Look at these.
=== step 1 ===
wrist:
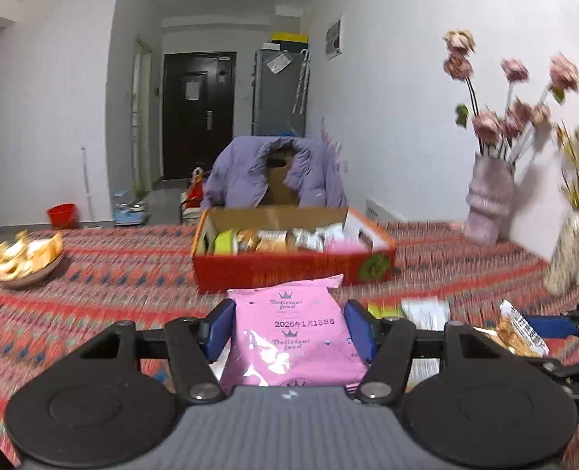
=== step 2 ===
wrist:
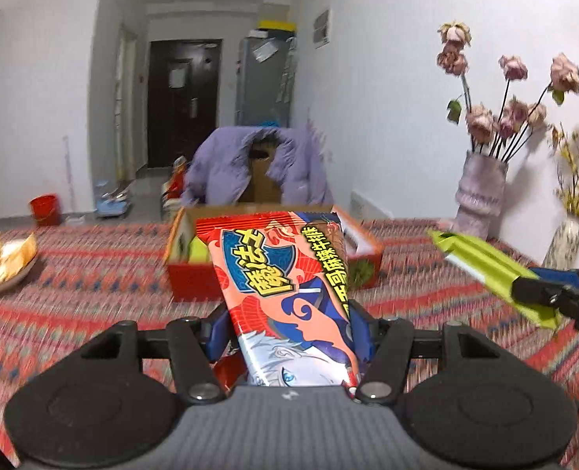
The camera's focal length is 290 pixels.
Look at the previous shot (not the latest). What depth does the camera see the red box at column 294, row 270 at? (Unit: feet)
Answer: 1.5
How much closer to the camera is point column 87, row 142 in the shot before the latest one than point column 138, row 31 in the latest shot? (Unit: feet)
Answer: 2.5
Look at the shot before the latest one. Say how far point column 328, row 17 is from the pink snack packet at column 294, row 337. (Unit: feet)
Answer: 9.3
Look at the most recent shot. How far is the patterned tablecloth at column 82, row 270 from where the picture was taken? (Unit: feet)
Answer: 1.4
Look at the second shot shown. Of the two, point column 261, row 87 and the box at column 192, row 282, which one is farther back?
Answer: point column 261, row 87
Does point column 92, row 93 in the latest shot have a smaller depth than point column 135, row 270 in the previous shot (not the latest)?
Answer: Nope
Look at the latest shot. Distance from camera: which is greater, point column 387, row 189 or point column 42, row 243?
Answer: point column 387, row 189
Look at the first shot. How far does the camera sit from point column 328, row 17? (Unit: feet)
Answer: 6.9
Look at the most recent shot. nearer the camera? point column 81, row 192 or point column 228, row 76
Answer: point column 81, row 192
